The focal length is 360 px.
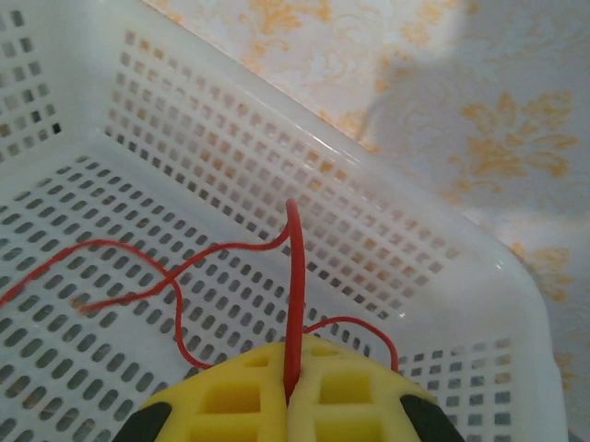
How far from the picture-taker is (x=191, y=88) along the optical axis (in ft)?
0.743

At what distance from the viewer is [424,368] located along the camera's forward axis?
22.3cm

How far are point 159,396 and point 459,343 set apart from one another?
200 mm

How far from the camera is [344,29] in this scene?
18.4 centimetres

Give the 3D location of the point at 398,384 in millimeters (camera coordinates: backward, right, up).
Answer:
(-67, 20, -30)

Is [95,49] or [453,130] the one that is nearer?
[453,130]

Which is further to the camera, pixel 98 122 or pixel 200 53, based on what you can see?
pixel 98 122

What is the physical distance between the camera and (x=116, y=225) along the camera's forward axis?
237mm

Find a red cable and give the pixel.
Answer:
[295,267]

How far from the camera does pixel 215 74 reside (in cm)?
21.7

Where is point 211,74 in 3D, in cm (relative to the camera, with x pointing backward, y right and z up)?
(-21.8, -4.8, 8.9)

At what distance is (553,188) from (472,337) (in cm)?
9.3

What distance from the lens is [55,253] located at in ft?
0.697

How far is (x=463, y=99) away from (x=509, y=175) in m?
0.050

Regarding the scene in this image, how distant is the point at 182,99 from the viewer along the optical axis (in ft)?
0.764

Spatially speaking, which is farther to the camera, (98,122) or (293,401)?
(98,122)

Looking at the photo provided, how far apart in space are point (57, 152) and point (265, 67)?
0.510 ft

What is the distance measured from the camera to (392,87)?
19.2cm
